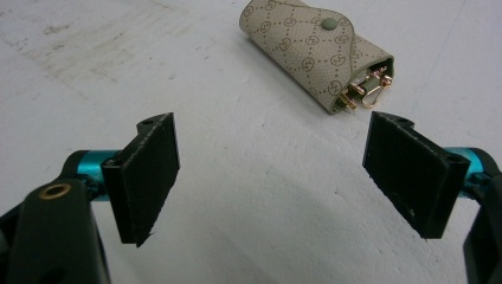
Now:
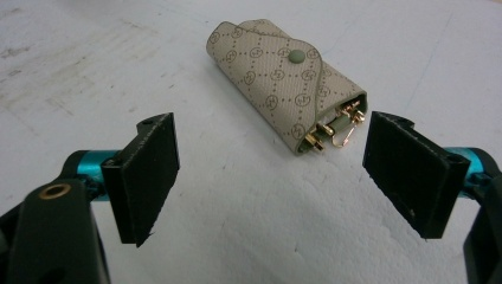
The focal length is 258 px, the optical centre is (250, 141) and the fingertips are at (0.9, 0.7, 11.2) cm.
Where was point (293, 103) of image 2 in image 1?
[329, 63]
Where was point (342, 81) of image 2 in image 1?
[371, 46]
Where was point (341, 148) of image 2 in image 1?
[371, 109]
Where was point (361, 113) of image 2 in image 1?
[388, 77]
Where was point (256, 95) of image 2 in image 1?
[291, 59]
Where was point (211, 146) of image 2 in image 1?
[249, 107]
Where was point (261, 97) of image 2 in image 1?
[296, 61]
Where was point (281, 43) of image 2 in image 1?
[313, 13]
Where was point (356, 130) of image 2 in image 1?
[384, 94]
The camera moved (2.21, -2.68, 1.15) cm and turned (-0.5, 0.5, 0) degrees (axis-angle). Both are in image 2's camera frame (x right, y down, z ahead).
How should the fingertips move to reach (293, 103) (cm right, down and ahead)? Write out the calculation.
Same point in image 1: (329, 63)
Lens distortion: small
Without the rotation = (329, 63) rotated by (0.5, -0.5, 0) degrees = (327, 61)
Disparity in y = 61 − 103 = -42 px
Pixels from centre = 61 − 141 = -80 px
Depth = (focal length × move down − pixels from centre × move ahead) / disparity = (258 × (-2.68) − (-80) × 1.15) / (-42) = (-691.44 − (-92)) / (-42) = -599.44 / (-42) = 14.3 cm
Right of the camera = (x − centre x) × depth / focal length = (293 − 250) × 14.3 / 258 = 2.4 cm
Down from the camera = (y − centre y) × depth / focal length = (103 − 141) × 14.3 / 258 = -2.1 cm
Offset = (right, down, depth) − fingertips = (2.4, -2.1, 14.3) − (0.9, 0.7, 11.2) = (1.5, -2.8, 3.1) cm
If I closed now, would that point be between the fingertips? no
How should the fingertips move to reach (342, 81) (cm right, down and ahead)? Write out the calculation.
Same point in image 1: (371, 46)
Lens distortion: small
Without the rotation = (371, 46) rotated by (0.5, -0.5, 0) degrees = (369, 44)
Disparity in y = 44 − 81 = -37 px
Pixels from centre = 44 − 141 = -97 px
Depth = (focal length × move down − pixels from centre × move ahead) / disparity = (258 × (-2.68) − (-97) × 1.15) / (-37) = (-691.44 − (-111.55)) / (-37) = -579.89 / (-37) = 15.7 cm
Right of the camera = (x − centre x) × depth / focal length = (342 − 250) × 15.7 / 258 = 5.6 cm
Down from the camera = (y − centre y) × depth / focal length = (81 − 141) × 15.7 / 258 = -3.7 cm
Offset = (right, down, depth) − fingertips = (5.6, -3.7, 15.7) − (0.9, 0.7, 11.2) = (4.7, -4.4, 4.5) cm
If I closed now, would that point be between the fingertips? no
